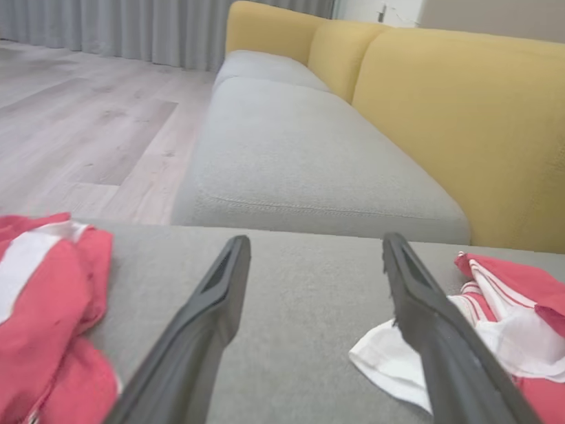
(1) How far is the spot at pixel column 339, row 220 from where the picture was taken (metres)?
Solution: around 0.57 m
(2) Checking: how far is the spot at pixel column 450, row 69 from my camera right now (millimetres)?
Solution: around 837 mm
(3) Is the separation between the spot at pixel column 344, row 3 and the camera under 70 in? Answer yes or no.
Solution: no
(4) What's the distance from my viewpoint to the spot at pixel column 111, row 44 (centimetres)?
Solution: around 325 cm
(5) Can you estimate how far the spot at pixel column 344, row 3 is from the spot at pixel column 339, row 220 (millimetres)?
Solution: around 2972 mm
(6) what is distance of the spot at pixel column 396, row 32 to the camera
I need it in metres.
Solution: around 1.25 m
